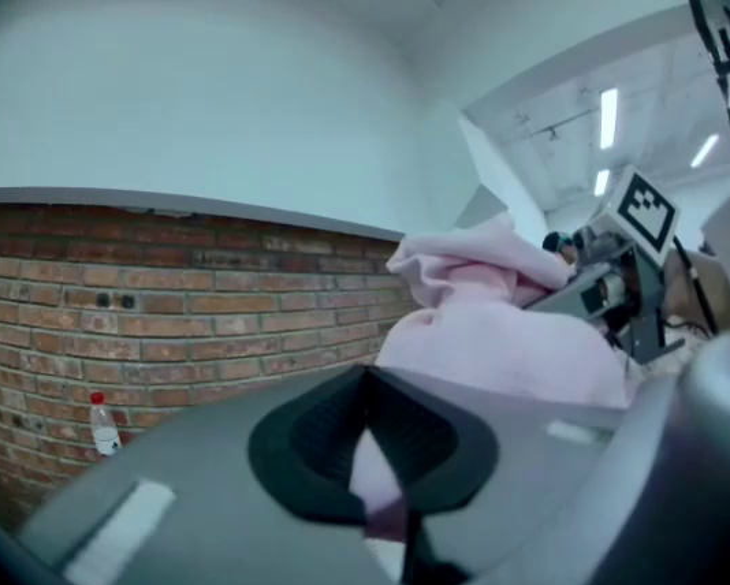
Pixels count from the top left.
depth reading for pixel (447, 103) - 73.5 centimetres.
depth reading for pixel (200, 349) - 43.5 centimetres.
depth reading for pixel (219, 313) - 47.0 centimetres.
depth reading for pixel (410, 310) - 89.7 centimetres.
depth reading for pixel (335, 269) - 68.6 centimetres.
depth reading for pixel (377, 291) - 79.3 centimetres.
